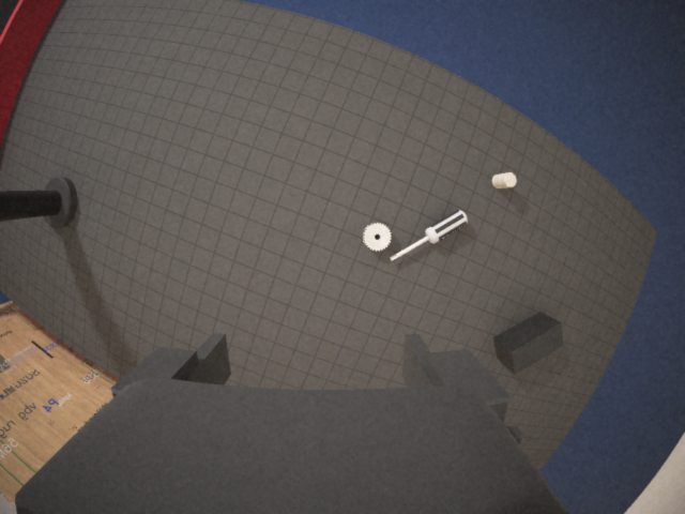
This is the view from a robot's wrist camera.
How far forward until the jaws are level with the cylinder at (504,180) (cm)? 26.6cm
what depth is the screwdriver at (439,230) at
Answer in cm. 40.1cm
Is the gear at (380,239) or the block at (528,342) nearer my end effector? the gear
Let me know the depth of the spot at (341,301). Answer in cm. 43.4cm
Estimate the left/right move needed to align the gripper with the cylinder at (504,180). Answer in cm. 24.1cm right
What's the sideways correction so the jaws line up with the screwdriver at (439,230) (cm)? 14.7cm right
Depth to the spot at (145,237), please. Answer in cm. 40.5cm
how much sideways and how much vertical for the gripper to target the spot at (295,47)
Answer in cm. 4.9cm left, 30.2cm up
